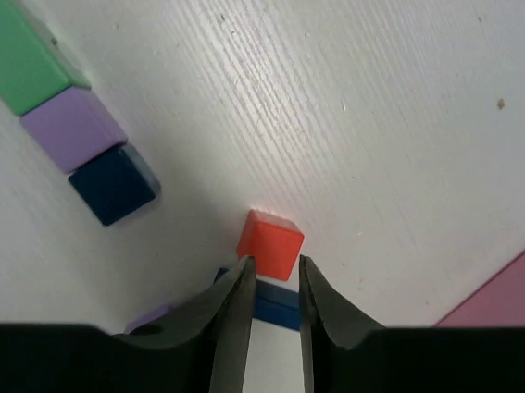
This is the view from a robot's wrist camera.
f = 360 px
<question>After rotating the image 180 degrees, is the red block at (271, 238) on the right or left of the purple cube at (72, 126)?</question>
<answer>left</answer>
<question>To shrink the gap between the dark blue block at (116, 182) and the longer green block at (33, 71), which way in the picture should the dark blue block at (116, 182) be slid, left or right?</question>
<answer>left</answer>
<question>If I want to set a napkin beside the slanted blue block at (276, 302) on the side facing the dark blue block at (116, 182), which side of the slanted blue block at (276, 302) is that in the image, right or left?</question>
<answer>left</answer>
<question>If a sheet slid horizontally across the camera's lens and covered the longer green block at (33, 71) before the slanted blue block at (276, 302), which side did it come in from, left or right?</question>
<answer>left</answer>
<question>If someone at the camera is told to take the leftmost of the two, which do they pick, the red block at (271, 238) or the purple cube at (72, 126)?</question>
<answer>the purple cube</answer>
